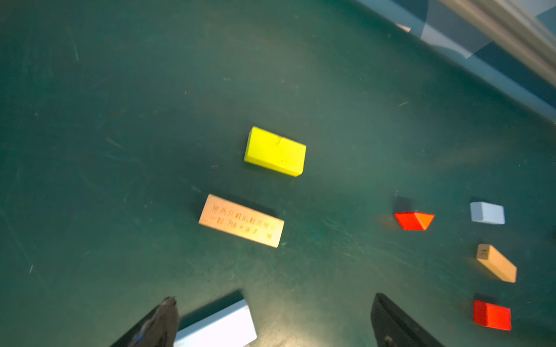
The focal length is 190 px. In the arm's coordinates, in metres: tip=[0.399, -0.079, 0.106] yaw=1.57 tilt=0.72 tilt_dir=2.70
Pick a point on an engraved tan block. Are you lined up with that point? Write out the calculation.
Engraved tan block: at (224, 216)
Going straight down, the gripper lands at: (241, 255)
Offset right in the picture ≈ -0.017 m
Offset up in the picture ≈ 0.034 m
Picture right, in the arm's axes = (cos(yaw), sin(yaw)) = (cos(1.57), sin(1.57)) = (0.001, 1.000)
Picture up, in the arm's axes = (-sin(yaw), cos(yaw)) = (-1.000, 0.001)
Move = offset right × picture right + offset up × picture up = -0.017 × (0.001, 1.000) + 0.034 × (-1.000, 0.001) = (-0.034, -0.017) m
Goal = tip + move = (0.399, -0.079) + (-0.034, -0.017) = (0.365, -0.096) m
Length of the move = √((-0.034)² + (-0.017)²) = 0.038 m
Lined up (within 0.02 m)? 0.038 ≥ 0.02, so no
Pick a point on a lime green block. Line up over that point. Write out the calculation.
Lime green block: at (273, 152)
Going straight down, the gripper lands at: (241, 255)
Offset right in the picture ≈ 0.025 m
Offset up in the picture ≈ 0.090 m
Picture right, in the arm's axes = (cos(yaw), sin(yaw)) = (cos(1.57), sin(1.57)) = (0.001, 1.000)
Picture up, in the arm's axes = (-sin(yaw), cos(yaw)) = (-1.000, 0.001)
Move = offset right × picture right + offset up × picture up = 0.025 × (0.001, 1.000) + 0.090 × (-1.000, 0.001) = (-0.090, 0.025) m
Goal = tip + move = (0.399, -0.079) + (-0.090, 0.025) = (0.309, -0.054) m
Length of the move = √((-0.090)² + 0.025²) = 0.093 m
Already lined up (within 0.02 m)? 0.093 ≥ 0.02, so no
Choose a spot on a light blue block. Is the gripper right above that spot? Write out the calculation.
Light blue block: at (487, 212)
Going straight down, the gripper lands at: (241, 255)
Offset right in the picture ≈ 0.380 m
Offset up in the picture ≈ 0.037 m
Picture right, in the arm's axes = (cos(yaw), sin(yaw)) = (cos(1.57), sin(1.57)) = (0.001, 1.000)
Picture up, in the arm's axes = (-sin(yaw), cos(yaw)) = (-1.000, 0.001)
Move = offset right × picture right + offset up × picture up = 0.380 × (0.001, 1.000) + 0.037 × (-1.000, 0.001) = (-0.037, 0.380) m
Goal = tip + move = (0.399, -0.079) + (-0.037, 0.380) = (0.362, 0.301) m
Length of the move = √((-0.037)² + 0.380²) = 0.382 m
Lined up (within 0.02 m)? 0.382 ≥ 0.02, so no
